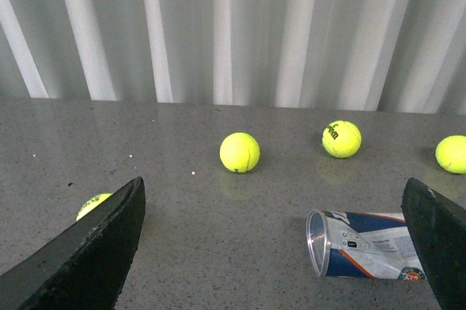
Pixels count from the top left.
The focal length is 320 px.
Q1. In the picture from the camera on the wrist, what's the up/down difference between the can at column 365, row 255 and the gripper's direction line? No need to be exact.
A1. down 213 millimeters

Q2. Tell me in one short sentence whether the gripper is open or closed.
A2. The gripper is open.

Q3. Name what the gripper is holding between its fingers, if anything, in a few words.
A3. Nothing

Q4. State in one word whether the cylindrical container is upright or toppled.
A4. Toppled

Q5. My fingers vs the can at column 365, row 255: how far apart, left to right? No need to be exact.
A5. right 120 millimeters

